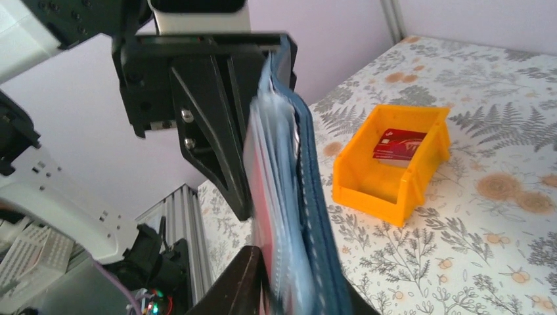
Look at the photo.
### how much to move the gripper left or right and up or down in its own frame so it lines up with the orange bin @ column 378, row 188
right: 5.9 in and down: 6.7 in

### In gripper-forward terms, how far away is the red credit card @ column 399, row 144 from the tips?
about 14.3 in

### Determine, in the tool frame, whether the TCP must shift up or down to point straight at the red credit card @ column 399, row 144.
down

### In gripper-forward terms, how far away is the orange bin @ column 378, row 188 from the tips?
about 13.0 in

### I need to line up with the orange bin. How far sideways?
right: 5.9 in

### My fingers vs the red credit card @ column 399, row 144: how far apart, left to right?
right: 7.3 in

